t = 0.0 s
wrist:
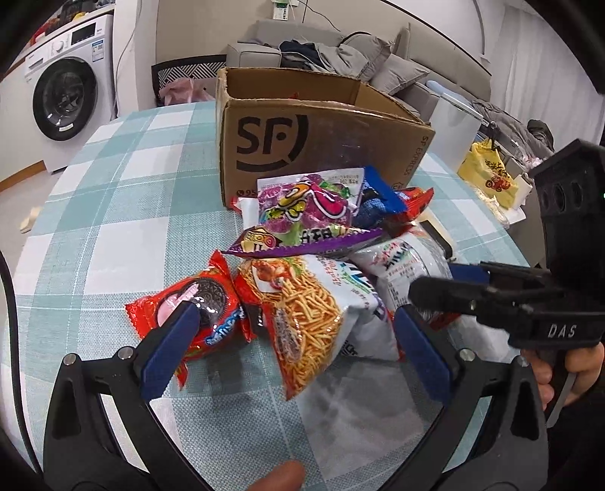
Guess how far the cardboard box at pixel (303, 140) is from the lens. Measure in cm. 20.6
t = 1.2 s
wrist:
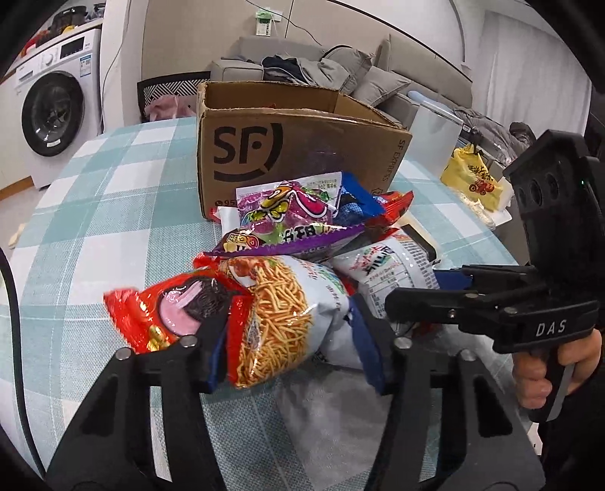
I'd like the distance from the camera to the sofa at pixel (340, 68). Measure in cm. 144.7
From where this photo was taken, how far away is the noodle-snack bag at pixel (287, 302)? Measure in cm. 10.8
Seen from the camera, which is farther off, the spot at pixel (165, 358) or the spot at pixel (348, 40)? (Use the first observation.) spot at pixel (348, 40)
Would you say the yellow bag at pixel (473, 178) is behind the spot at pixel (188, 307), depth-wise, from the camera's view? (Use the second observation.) Yes
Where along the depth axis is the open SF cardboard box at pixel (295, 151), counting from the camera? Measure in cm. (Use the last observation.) 22.0
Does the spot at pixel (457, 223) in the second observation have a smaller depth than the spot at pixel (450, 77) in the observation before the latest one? Yes
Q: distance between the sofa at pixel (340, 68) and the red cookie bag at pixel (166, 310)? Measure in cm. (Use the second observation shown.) 194.0
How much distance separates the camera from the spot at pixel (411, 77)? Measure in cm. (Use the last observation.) 207.5
